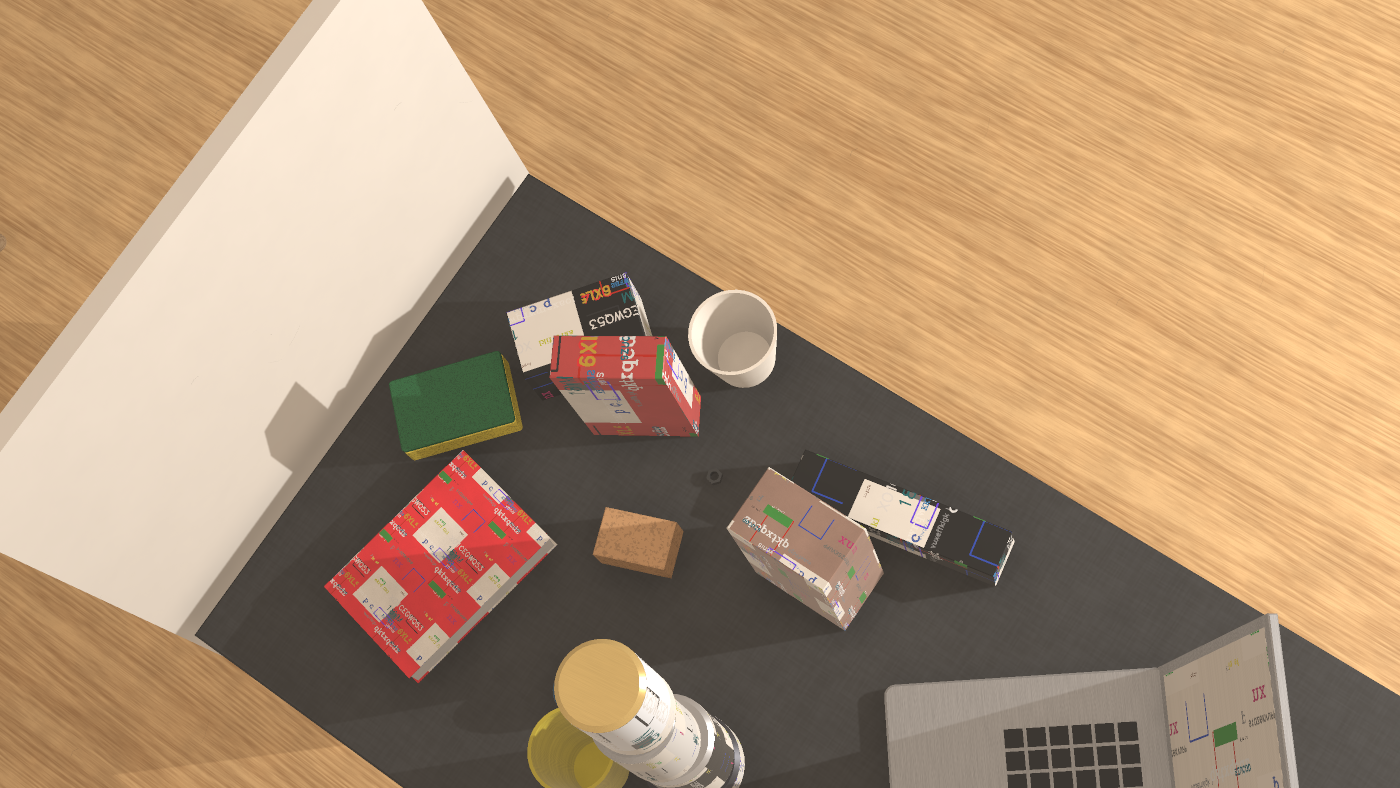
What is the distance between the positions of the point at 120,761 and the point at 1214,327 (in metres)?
1.474

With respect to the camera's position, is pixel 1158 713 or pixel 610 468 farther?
pixel 610 468

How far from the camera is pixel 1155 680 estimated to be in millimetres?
1759

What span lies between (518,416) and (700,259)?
82.2 centimetres

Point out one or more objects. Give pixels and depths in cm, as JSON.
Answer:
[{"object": "cup", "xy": [570, 757], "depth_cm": 181.9}]

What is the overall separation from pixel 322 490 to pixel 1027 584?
2.158ft

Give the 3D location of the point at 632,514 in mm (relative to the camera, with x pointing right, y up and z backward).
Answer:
(-60, -107, -1856)

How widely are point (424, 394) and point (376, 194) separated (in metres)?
0.202

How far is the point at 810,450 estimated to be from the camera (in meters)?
1.884

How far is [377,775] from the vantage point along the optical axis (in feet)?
8.454

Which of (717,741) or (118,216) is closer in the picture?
(717,741)

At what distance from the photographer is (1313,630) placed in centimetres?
243.7

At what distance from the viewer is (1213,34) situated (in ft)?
8.797

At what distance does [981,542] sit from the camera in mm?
1792

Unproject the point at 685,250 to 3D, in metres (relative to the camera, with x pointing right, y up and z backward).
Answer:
(-0.019, 0.187, -2.717)

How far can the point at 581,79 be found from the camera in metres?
2.818

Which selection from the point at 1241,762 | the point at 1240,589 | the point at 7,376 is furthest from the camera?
the point at 7,376

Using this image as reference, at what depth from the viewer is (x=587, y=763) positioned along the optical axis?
182.9cm
